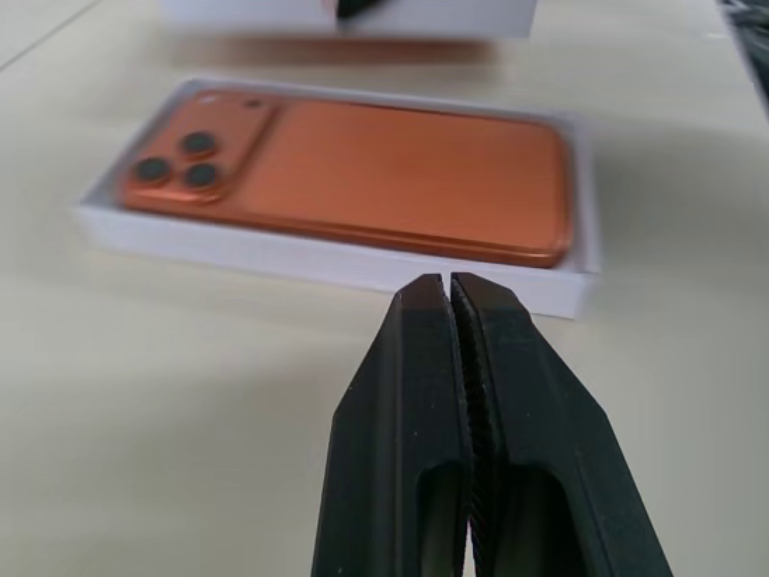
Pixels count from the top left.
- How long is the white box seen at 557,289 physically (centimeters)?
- 17.9 centimetres or so.
